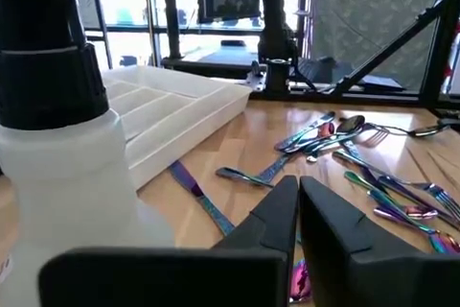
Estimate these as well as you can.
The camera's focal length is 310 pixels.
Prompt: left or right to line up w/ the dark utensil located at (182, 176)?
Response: Left.

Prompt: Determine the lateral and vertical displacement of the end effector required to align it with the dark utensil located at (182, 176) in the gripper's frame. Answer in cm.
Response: 13.2 centimeters to the left and 14.3 centimeters down.

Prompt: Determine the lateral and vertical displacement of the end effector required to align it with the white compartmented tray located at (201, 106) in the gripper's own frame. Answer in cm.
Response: 12.4 centimeters to the left and 7.1 centimeters down.

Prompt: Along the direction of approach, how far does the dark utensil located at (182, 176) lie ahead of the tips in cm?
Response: About 29.2 centimeters.

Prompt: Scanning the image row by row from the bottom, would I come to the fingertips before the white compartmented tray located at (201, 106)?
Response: Yes.

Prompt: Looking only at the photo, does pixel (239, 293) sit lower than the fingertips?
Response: Yes.

